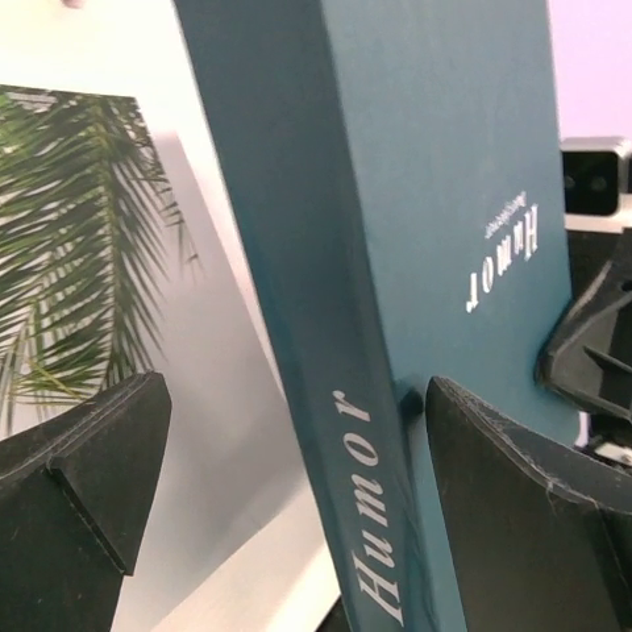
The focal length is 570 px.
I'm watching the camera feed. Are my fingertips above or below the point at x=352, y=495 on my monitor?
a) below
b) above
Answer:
b)
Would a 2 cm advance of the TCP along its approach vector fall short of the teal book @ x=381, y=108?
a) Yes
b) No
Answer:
a)
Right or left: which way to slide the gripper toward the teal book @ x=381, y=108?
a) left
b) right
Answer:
b)
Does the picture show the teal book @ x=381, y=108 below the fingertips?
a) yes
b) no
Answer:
b)
